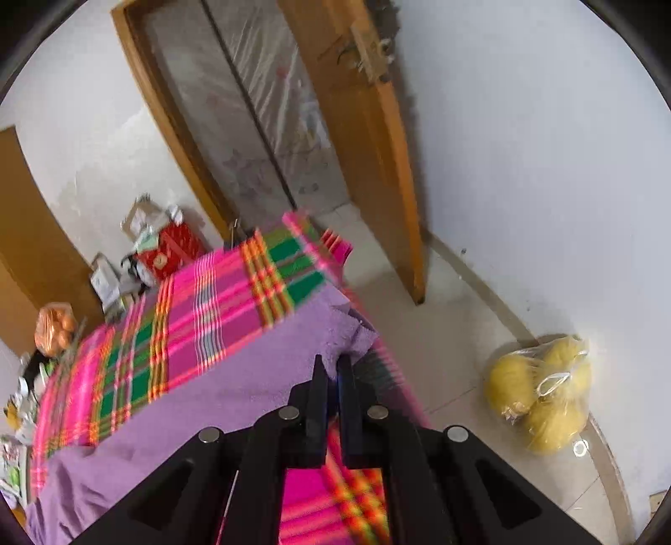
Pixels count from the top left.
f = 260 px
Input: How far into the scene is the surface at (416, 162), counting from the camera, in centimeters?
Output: The surface at (416, 162) has a depth from the camera of 97 centimeters.
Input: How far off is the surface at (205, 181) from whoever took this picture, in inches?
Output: Looking through the camera, the surface at (205, 181) is about 47 inches away.
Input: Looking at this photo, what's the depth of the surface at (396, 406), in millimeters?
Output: The distance from the camera to the surface at (396, 406) is 127 millimeters.
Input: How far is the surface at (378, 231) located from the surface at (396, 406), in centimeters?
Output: Going straight from the surface at (378, 231) to the surface at (396, 406) covers 119 centimeters.
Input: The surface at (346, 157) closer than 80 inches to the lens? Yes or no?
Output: yes
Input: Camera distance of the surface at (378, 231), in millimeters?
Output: Looking through the camera, the surface at (378, 231) is about 1237 millimeters away.
